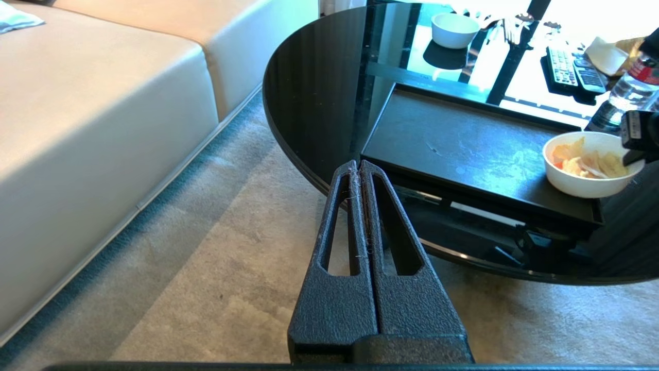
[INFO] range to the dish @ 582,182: 474 mm
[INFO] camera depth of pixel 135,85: 728 mm
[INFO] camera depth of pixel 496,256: 442 mm
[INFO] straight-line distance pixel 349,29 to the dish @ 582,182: 679 mm
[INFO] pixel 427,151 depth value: 571 mm
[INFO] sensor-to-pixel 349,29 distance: 902 mm
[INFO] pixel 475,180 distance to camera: 530 mm
